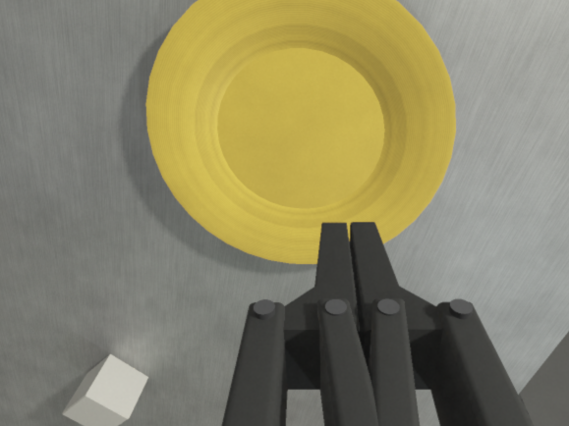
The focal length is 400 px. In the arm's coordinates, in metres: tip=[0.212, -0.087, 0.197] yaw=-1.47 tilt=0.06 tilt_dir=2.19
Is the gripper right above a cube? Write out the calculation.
Cube: pixel (106, 396)
Going straight down, the gripper lands at: (343, 106)
Error right in the picture ≈ -0.217 m
Error up in the picture ≈ -0.265 m
Picture right, in the arm's axes = (cos(yaw), sin(yaw)) = (cos(-1.47), sin(-1.47)) = (0.101, -0.995)
Picture up, in the arm's axes = (-sin(yaw), cos(yaw)) = (0.995, 0.101)
Move = error right × picture right + error up × picture up = -0.217 × (0.101, -0.995) + (-0.265) × (0.995, 0.101) = (-0.286, 0.189) m
Goal = tip + move = (0.212, -0.087) + (-0.286, 0.189) = (-0.074, 0.102) m
Distance to move = √((-0.286)² + 0.189²) = 0.343 m
Lined up (within 0.02 m)? 0.343 ≥ 0.02, so no
